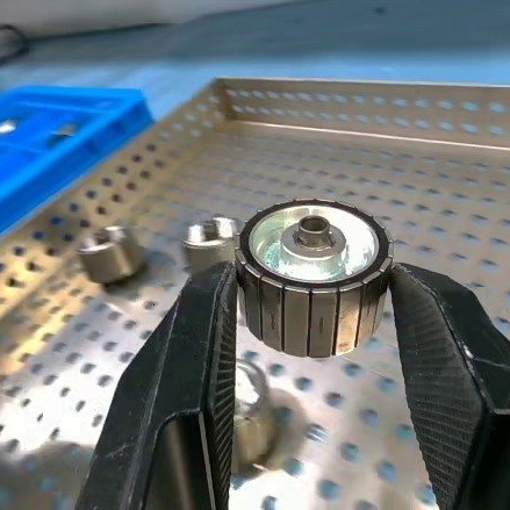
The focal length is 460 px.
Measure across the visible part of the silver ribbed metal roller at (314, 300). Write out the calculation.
Real size ≈ 4.0 cm
Endpoints: (314, 200), (314, 357)
Apparent size = 357 - 200 = 157 px
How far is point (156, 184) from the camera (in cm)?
33.5
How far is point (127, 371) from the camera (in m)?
0.067
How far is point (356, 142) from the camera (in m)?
0.300
